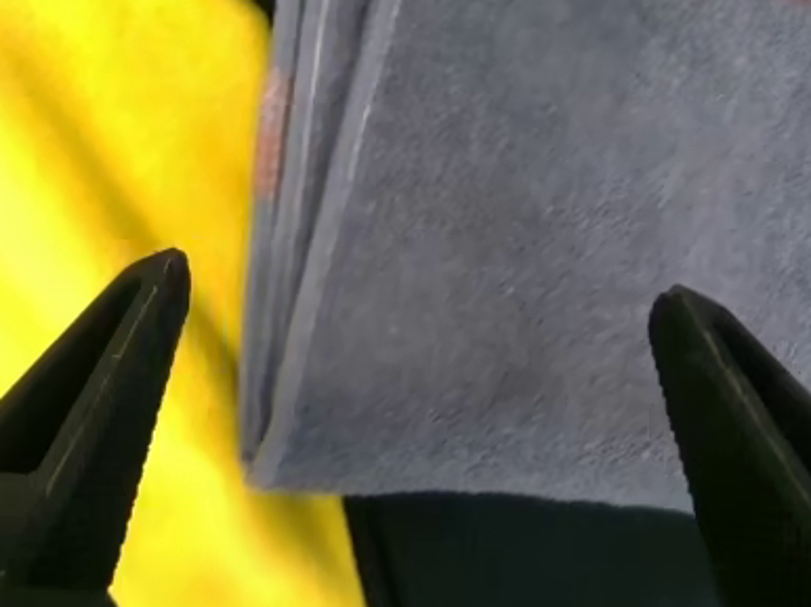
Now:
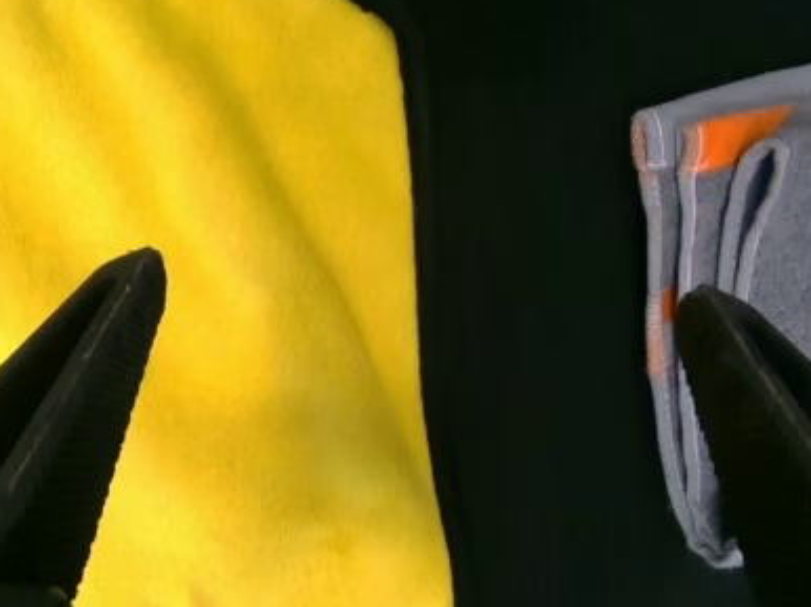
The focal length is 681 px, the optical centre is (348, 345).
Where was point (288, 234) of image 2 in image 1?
hidden
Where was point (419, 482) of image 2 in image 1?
[336, 560]
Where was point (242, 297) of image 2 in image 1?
hidden
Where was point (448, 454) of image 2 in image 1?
[371, 525]
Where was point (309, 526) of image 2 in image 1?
out of view
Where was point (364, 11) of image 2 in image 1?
out of view
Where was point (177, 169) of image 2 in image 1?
out of view
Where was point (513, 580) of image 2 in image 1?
out of view
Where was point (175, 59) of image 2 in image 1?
out of view
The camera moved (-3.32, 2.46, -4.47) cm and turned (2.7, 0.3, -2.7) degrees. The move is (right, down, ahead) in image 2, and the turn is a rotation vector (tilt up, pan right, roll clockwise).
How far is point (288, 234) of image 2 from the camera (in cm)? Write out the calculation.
Same point in image 1: hidden, so can't triangulate
Depth by eye ≈ 22.6 cm
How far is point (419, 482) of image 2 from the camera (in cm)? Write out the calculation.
Same point in image 1: (336, 560)
Lens distortion: small
With the camera's turn undone = (336, 560) rotated by (-2.7, -0.3, 2.7) degrees = (321, 595)
Parallax in y = 595 - 482 = 113 px
Pixels from centre = 595 - 345 = 250 px
Depth = (focal length * move down - pixels from centre * move ahead) / parallax = (681 * 2.46 - 250 * (-4.47)) / 113 = (1675.26 - (-1117.5)) / 113 = 2792.76 / 113 = 24.7 cm
